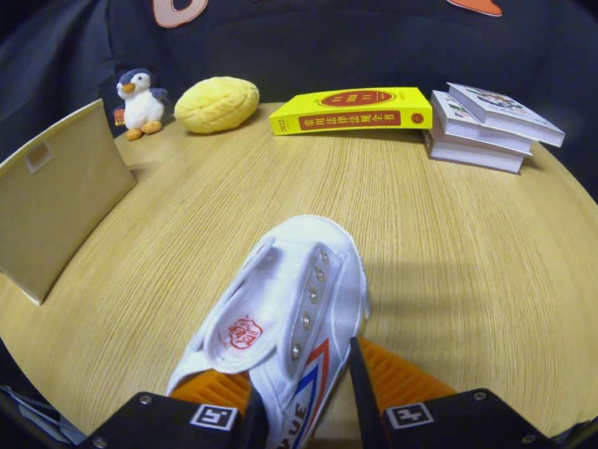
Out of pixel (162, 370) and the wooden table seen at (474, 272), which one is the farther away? the wooden table seen at (474, 272)
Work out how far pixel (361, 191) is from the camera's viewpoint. 28.8 centimetres
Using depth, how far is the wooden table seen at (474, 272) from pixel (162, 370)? 26.8 centimetres
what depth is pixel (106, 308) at 19.8 centimetres
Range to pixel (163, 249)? 25.5 centimetres
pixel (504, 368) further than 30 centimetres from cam no
